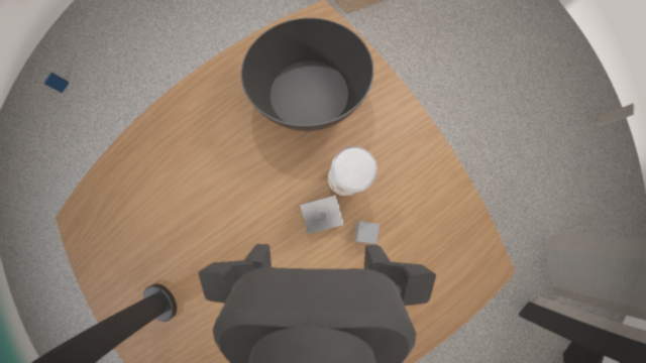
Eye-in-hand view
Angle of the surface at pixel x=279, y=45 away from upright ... 15 degrees
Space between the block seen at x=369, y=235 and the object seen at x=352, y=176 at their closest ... 5 centimeters
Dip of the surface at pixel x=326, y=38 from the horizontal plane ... 75 degrees
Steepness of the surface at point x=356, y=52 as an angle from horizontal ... 78 degrees
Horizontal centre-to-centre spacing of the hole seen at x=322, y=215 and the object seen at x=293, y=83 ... 25 centimeters
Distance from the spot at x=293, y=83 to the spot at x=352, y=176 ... 26 centimeters
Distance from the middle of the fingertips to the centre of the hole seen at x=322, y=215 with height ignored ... 2 centimeters
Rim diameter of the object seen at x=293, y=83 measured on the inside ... 22 centimeters
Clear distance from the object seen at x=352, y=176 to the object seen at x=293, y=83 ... 5 centimeters
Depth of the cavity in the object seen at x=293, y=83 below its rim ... 11 centimeters
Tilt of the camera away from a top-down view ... 6 degrees
